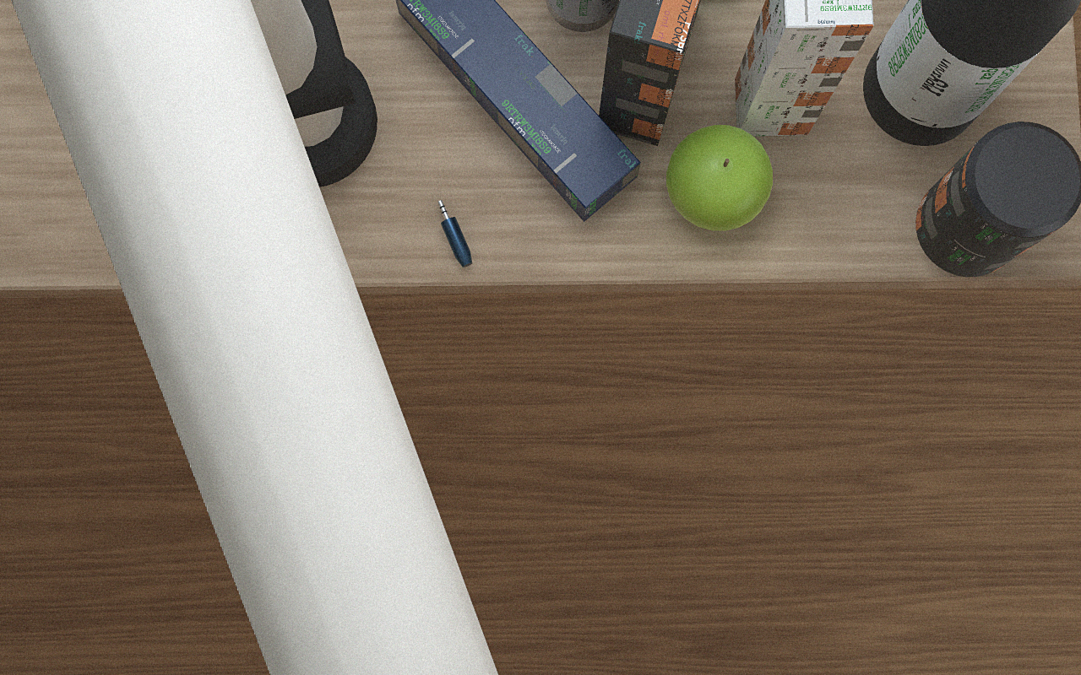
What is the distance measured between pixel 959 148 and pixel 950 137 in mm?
12

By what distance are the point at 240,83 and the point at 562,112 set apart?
613 mm

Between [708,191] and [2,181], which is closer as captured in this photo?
[708,191]

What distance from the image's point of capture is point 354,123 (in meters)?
0.932

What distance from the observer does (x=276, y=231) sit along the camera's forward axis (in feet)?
1.082

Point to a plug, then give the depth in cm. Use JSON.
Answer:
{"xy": [455, 237], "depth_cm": 94.6}

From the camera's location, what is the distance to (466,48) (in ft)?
3.078

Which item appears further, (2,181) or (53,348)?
(53,348)

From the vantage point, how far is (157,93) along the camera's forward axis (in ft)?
1.054

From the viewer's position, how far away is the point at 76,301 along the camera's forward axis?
185.9 centimetres

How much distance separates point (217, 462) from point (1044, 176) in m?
0.624

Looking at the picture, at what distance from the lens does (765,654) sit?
5.884ft

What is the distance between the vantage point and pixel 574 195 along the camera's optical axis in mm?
924

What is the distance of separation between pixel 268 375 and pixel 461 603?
0.071 metres

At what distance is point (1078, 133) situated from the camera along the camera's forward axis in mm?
967

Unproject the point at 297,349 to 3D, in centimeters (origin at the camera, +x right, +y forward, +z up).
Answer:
(-5.3, 33.0, -0.3)

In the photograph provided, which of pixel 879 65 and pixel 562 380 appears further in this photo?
pixel 562 380

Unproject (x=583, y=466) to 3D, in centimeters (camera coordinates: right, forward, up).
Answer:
(5.1, 182.8, -15.5)
